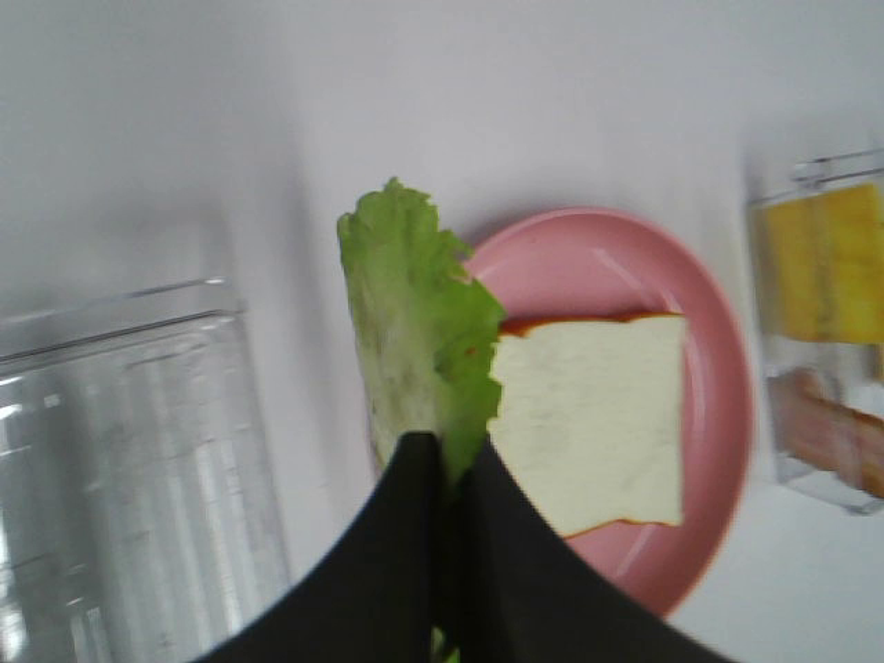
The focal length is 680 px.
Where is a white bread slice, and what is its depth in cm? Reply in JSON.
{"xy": [584, 431], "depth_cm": 32.3}
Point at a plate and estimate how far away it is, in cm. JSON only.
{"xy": [584, 261], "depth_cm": 34.6}
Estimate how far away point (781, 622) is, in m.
0.427
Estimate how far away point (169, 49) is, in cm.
27.1
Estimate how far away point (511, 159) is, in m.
0.338
